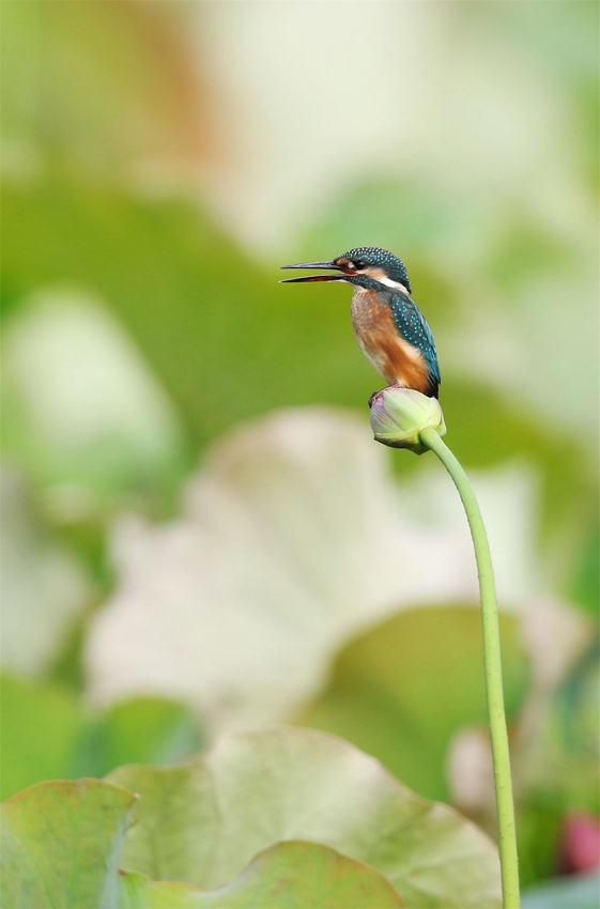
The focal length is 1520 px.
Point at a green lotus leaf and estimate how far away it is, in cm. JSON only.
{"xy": [275, 883], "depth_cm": 92.4}
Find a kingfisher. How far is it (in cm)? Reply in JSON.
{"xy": [384, 317], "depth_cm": 86.8}
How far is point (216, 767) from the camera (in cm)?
106.5
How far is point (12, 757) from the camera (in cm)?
137.7
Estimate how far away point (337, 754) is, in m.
1.07
